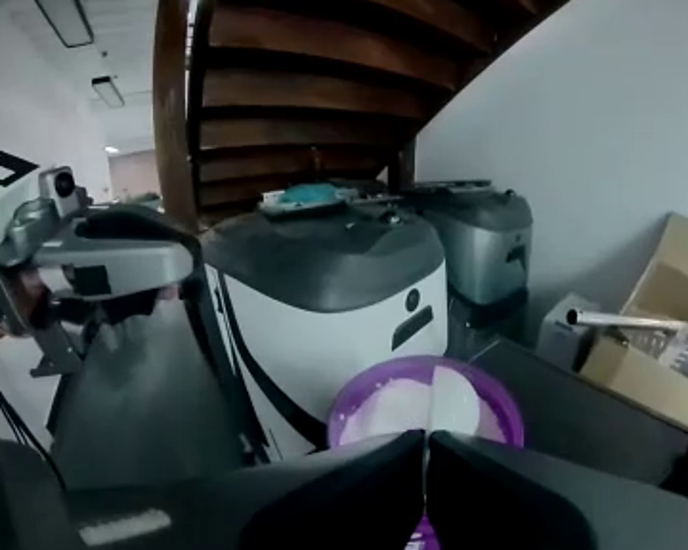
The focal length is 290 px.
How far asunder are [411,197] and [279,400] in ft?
2.66

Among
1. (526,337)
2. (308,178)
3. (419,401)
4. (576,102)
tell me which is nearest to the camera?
(419,401)

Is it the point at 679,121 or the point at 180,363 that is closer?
the point at 679,121

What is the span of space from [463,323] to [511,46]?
1310 millimetres

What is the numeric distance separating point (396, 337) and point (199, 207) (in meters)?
1.60

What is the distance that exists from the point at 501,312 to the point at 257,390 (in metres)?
0.92

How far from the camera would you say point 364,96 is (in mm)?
1342

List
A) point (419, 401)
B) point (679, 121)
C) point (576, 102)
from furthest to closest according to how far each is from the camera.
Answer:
point (576, 102) → point (679, 121) → point (419, 401)

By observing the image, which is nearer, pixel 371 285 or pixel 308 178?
pixel 371 285

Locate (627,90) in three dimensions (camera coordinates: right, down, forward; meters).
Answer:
(1.037, -0.774, 0.666)

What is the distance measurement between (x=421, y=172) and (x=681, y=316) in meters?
1.60

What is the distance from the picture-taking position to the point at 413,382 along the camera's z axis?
293 millimetres

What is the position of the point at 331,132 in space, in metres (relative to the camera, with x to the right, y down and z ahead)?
(-0.096, -0.783, 1.559)

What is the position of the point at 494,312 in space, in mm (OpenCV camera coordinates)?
(575, 145, 1008)

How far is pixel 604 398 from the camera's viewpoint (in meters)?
0.33

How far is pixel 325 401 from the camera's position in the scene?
0.56 m

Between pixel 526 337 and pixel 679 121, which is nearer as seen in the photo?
pixel 679 121

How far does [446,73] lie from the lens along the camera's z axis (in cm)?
124.9

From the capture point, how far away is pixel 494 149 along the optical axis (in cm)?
127.8

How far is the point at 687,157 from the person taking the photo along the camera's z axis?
54.7cm

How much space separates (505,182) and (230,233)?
4.199 ft

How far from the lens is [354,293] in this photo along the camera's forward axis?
50.8cm

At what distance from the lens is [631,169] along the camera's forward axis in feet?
2.46
